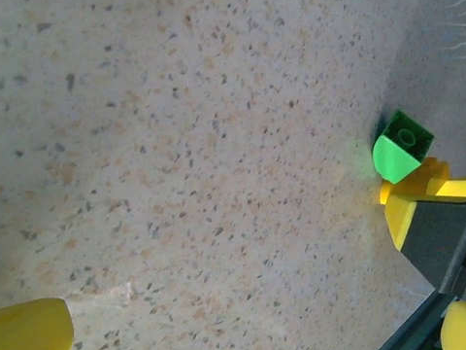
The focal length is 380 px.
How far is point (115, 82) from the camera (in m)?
0.110
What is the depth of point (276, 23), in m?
0.164
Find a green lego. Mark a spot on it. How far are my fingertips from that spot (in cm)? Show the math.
Where the fingertips would meet: pixel (255, 320), depth ≈ 9.3 cm
Green lego: pixel (400, 150), depth ≈ 24.1 cm
Forward = object depth − fingertip depth = 24.1 − 9.3 = 14.8 cm
Right of the fingertips ≈ 9.5 cm
Down from the fingertips ≈ -5.4 cm
Distance = √(forward² + right² + down²) = √(14.8² + 9.5² + (-5.4)²) = 18.4 cm
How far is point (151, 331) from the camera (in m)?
0.131
